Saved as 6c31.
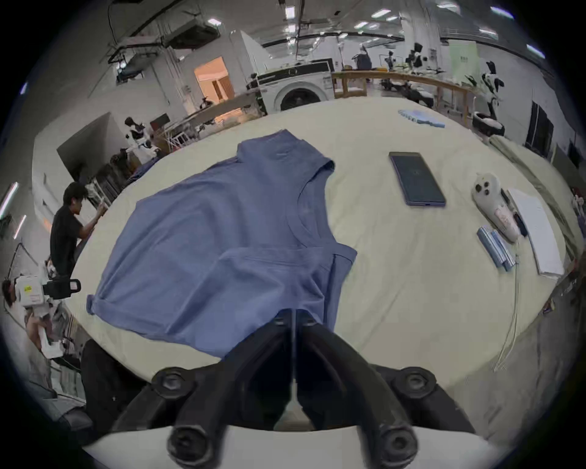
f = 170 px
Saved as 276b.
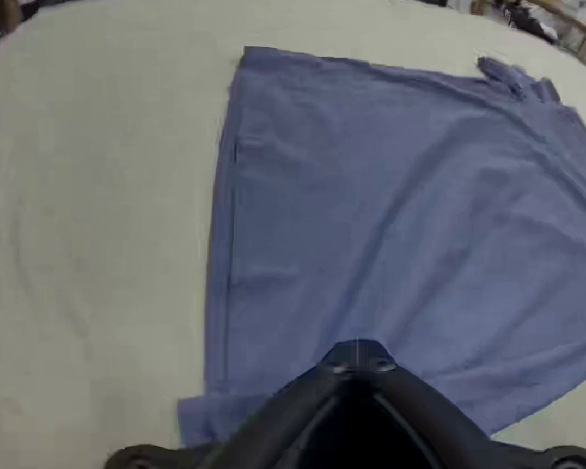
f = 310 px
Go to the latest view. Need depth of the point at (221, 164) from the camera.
Approximately 268 mm
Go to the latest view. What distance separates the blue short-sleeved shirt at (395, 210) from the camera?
Approximately 260 mm
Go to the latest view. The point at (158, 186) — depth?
Approximately 248 mm
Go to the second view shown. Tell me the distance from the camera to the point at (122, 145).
Approximately 269 mm
